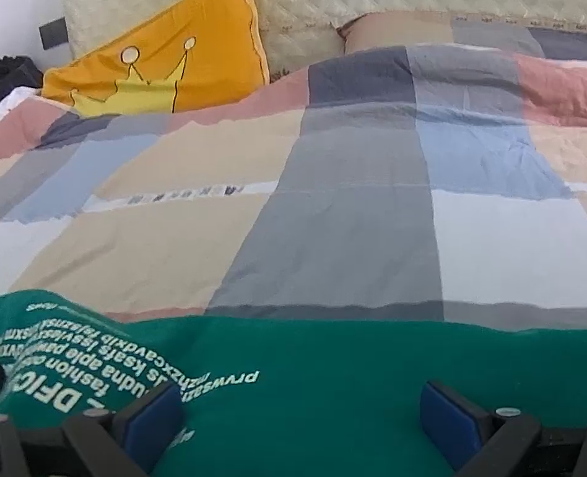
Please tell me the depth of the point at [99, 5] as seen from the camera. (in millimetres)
1078 mm or so.
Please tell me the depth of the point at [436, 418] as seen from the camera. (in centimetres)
Roughly 11.8 cm.
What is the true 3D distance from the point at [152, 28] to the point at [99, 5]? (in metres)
Best guess: 0.288 m.
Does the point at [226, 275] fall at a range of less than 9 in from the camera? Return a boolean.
false
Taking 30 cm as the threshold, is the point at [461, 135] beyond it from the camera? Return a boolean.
true
